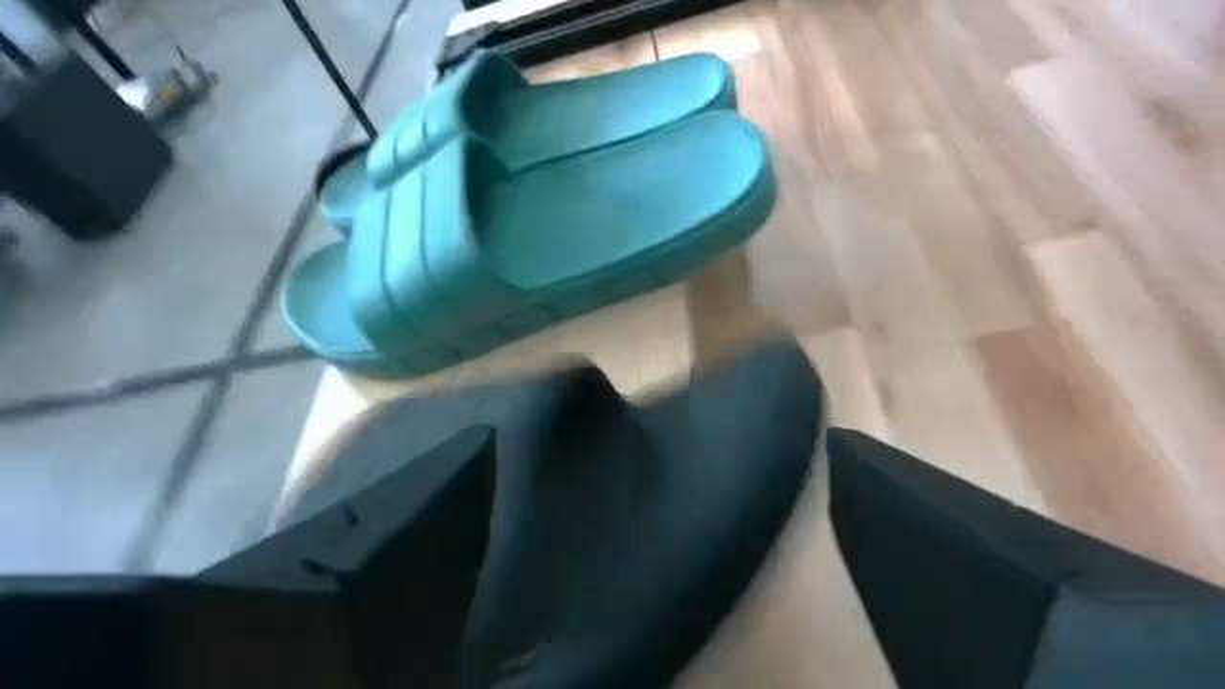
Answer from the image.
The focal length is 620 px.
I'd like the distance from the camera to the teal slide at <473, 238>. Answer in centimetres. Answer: about 26.6 cm
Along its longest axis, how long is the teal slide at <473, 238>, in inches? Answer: about 10.0 in
